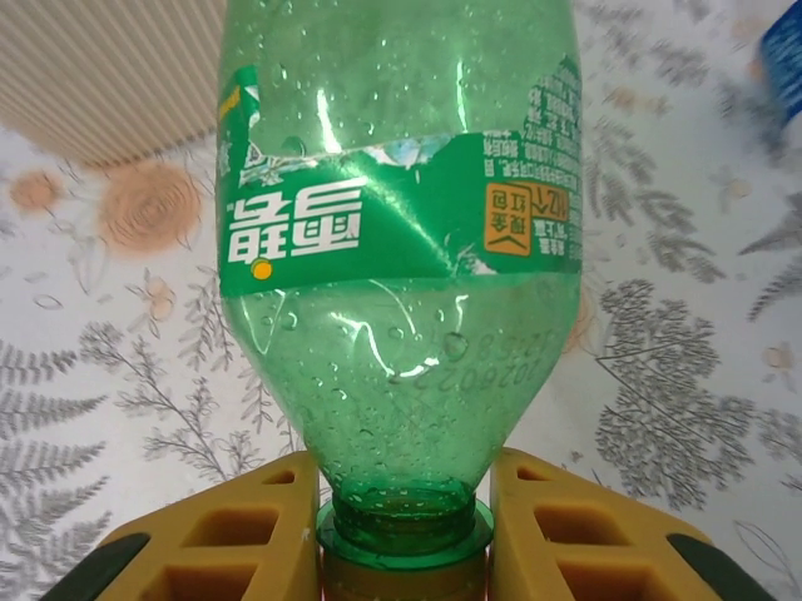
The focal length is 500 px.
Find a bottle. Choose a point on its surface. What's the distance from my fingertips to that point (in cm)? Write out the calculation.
Where the fingertips would meet: pixel (405, 479), depth ≈ 9.4 cm
Bottle: pixel (399, 194), depth ≈ 6.6 cm
Ahead = object depth - fingertip depth = 6.6 - 9.4 = -2.8 cm
Right of the fingertips ≈ -0.1 cm
Down from the fingertips ≈ -4.8 cm
Total distance = √(ahead² + right² + down²) = √((-2.8)² + (-0.1)² + (-4.8)²) = 5.6 cm
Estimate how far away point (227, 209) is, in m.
0.075
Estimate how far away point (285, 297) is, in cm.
6.9
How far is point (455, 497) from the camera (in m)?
0.075
